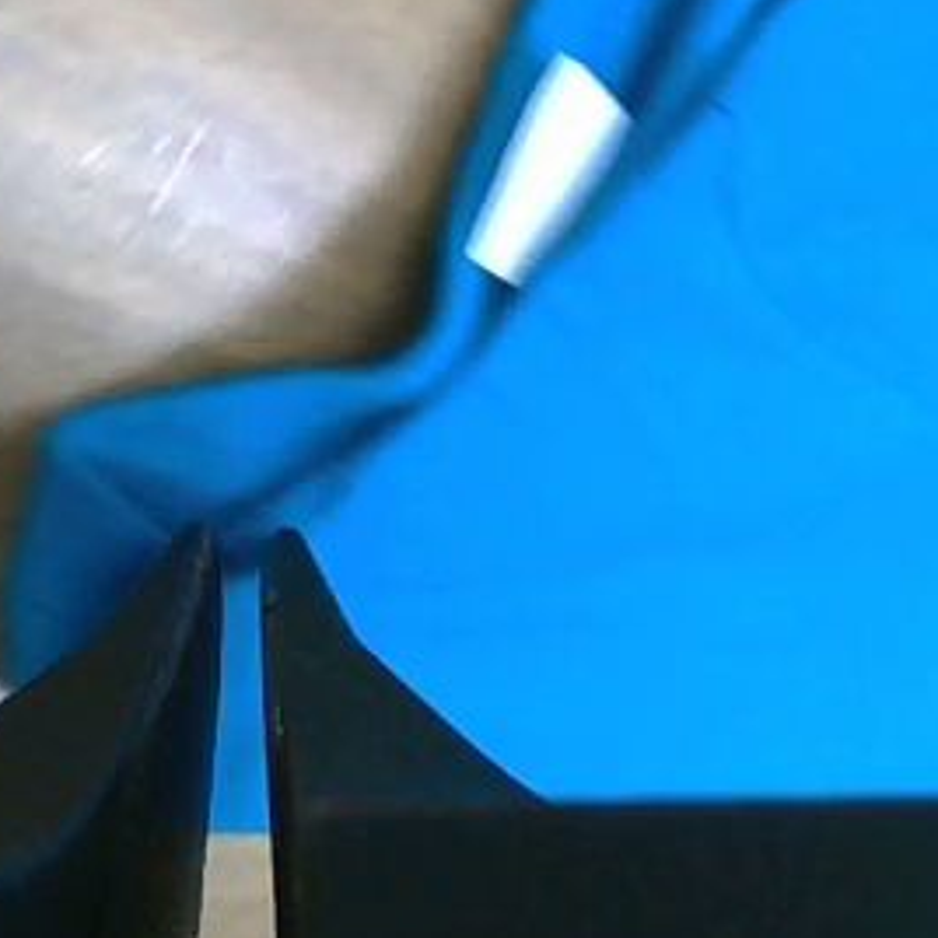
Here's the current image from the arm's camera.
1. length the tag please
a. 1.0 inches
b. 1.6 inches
a.
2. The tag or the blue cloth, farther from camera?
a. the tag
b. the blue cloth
b.
